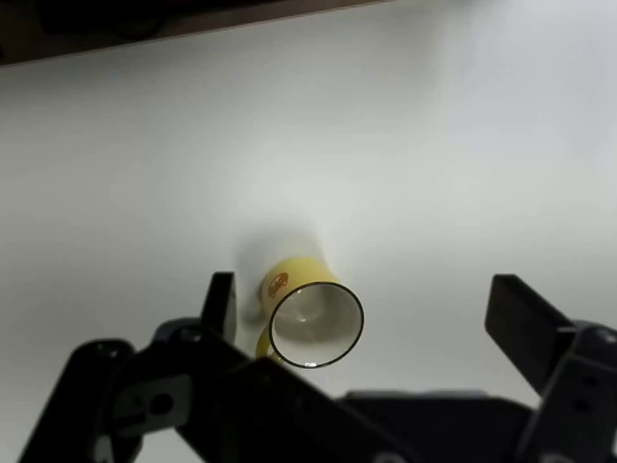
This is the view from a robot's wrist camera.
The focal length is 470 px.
(1) Check whether the distance from the camera to the cup at (294, 275) is below 20 cm. Return a boolean.
Solution: false
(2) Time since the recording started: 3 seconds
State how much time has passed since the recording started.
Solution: 3 seconds
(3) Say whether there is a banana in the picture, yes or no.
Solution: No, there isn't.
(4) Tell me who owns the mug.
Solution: The photo can't show that.
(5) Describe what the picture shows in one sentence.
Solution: A yellow mug with a dark rim sits on a white surface between the black fingers of a gripper.
